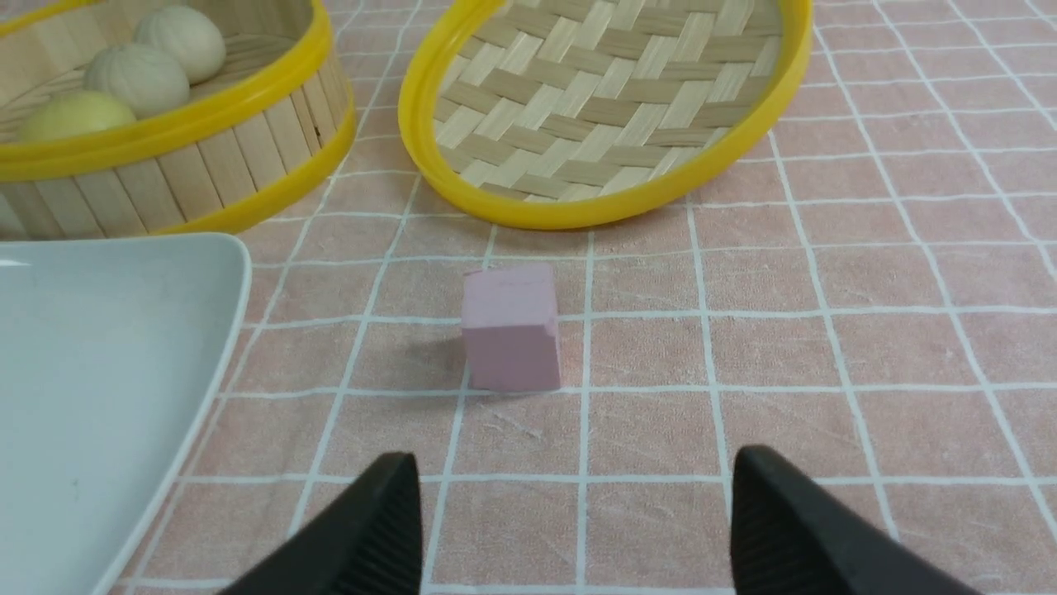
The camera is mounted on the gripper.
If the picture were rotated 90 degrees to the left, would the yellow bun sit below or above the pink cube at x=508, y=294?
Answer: Below
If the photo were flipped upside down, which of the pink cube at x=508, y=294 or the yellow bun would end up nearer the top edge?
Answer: The pink cube
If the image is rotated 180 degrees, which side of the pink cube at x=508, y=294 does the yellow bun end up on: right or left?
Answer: Right
